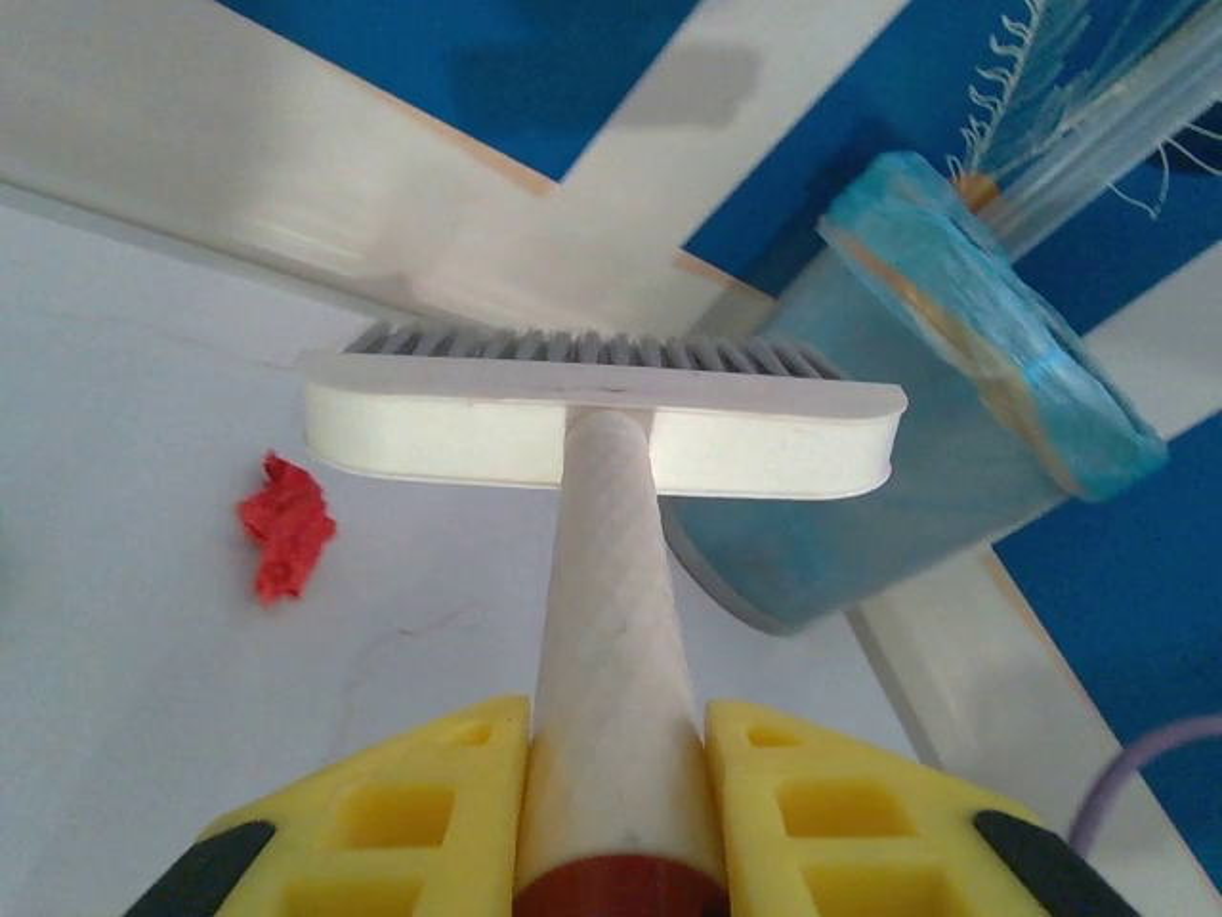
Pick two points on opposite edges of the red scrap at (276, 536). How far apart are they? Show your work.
Physical size ≈ 5.0 cm
Edges: (256, 573), (310, 477)
Size in the image = √((310 − 256)² + (573 − 477)²) = 110 px
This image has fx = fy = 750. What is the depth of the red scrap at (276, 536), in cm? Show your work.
Depth = focal length × physical size ÷ size in the image = 750 × 5.0 ÷ 110 = 34.1 cm
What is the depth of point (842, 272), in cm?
47.5
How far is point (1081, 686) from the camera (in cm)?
59.7
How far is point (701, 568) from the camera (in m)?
0.554
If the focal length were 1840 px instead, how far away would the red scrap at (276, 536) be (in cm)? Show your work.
Depth = focal length × physical size ÷ size in the image = 1840 × 5.0 ÷ 110 = 83.6 cm
